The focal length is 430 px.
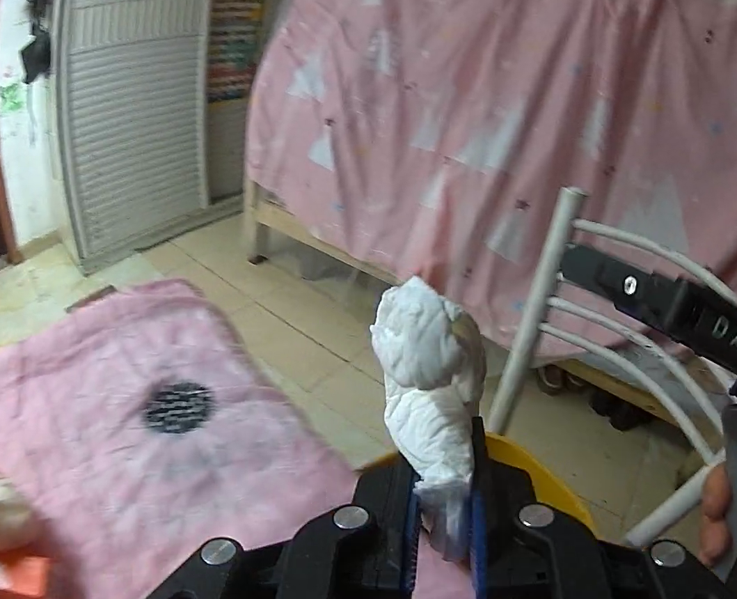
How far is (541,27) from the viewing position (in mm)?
930

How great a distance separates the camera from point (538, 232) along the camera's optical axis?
1.095 meters

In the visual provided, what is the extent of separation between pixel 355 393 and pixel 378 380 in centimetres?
9.1

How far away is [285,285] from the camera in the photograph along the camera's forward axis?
178.2cm

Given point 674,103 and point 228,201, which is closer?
point 674,103

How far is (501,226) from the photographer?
1126mm

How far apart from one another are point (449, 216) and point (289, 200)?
27.65 inches

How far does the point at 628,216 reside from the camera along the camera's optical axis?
0.967 metres

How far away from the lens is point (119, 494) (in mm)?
202

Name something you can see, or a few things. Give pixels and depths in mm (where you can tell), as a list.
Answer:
- pink bedsheet (115, 483): 208 mm
- crumpled white wad (431, 371): 97 mm
- pink curtain (546, 99): 976 mm
- yellow bin (529, 469)
- orange box (10, 580)

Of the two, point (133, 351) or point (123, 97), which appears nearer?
point (133, 351)

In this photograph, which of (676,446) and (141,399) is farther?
(676,446)

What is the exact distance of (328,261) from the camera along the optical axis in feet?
5.728

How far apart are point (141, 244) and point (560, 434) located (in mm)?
2064

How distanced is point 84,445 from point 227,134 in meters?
2.243

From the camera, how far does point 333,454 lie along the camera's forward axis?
0.817 ft

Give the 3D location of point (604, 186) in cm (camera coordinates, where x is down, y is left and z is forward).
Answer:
(-31.4, -61.0, 98.1)

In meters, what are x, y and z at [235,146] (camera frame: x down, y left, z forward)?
(-0.855, 0.771, 2.228)
